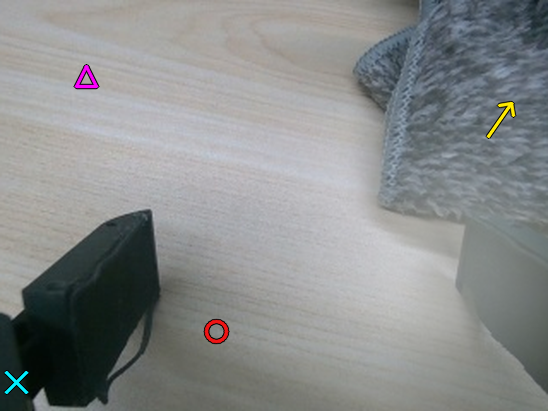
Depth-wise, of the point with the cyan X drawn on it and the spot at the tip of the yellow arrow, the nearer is the point with the cyan X drawn on it.
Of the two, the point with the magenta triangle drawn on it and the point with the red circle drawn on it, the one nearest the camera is the point with the red circle drawn on it.
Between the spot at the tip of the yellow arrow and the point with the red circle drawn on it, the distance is 9.3 cm.
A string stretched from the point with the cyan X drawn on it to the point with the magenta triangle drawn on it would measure 12.5 cm.
